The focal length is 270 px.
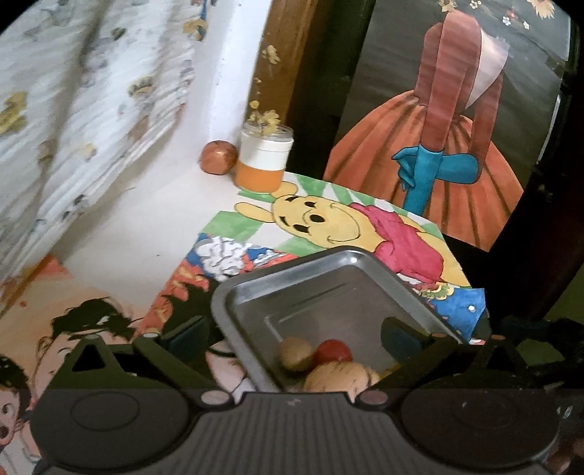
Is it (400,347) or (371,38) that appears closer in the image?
(400,347)

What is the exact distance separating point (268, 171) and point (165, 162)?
165 mm

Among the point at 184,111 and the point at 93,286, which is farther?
the point at 184,111

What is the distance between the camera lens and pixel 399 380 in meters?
0.063

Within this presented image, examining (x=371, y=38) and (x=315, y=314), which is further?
(x=371, y=38)

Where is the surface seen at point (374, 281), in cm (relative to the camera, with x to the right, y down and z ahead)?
(9.4, 3.3, 30.7)

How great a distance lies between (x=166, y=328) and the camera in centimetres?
19.8

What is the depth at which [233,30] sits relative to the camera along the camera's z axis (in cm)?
35.9

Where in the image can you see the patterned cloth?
(73, 91)

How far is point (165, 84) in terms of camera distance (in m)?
0.246

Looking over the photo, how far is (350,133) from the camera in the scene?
63.9 cm

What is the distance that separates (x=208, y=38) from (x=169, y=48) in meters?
0.152

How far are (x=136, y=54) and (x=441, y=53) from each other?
26.14 inches

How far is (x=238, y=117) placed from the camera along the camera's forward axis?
1.506 feet

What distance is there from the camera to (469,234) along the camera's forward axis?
71.2cm

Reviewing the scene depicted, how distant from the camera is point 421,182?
66.5 centimetres

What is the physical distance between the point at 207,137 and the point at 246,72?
147 mm

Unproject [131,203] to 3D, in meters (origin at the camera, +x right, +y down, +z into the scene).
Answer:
(-0.218, -0.067, 0.311)
